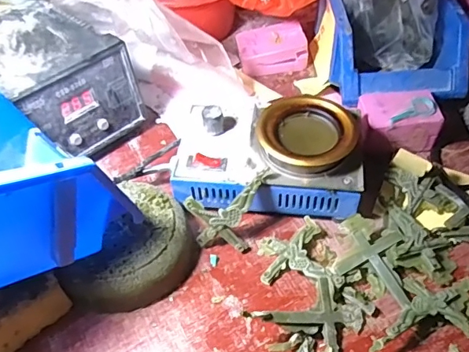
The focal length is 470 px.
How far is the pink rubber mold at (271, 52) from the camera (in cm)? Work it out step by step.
Endpoints: (239, 57), (307, 43)
Real size ~ 7.6 cm
Apparent size = sqrt((307 - 239)**2 + (57 - 43)**2) = 69 px
Distance = focal length * real size / apparent size = 470 * 7.6 / 69 = 51.8 cm
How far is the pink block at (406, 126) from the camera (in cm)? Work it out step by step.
Endpoints: (362, 115), (443, 115)
Real size ~ 7.4 cm
Apparent size = 443 - 362 = 81 px
Distance = focal length * real size / apparent size = 470 * 7.4 / 81 = 42.9 cm
